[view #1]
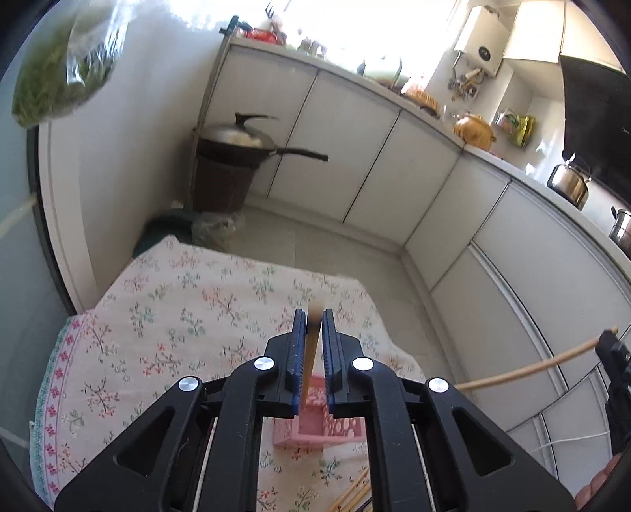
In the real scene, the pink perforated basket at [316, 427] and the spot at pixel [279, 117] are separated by 1063mm, point to point.
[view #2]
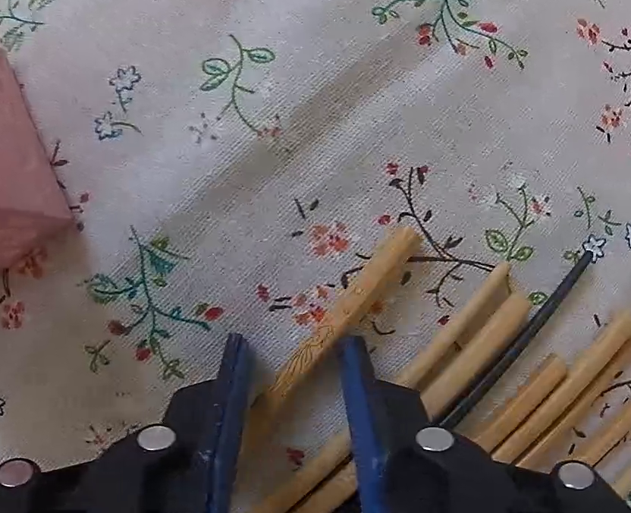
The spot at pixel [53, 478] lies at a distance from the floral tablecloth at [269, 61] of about 118mm.
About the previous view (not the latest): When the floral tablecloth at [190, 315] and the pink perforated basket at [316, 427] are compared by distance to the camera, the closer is the pink perforated basket.
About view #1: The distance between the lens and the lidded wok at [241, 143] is 705mm.
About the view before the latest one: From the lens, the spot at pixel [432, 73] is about 1173mm away.
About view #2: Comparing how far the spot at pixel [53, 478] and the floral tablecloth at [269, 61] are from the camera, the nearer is the spot at pixel [53, 478].
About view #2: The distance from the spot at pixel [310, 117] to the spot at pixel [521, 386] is 101mm.
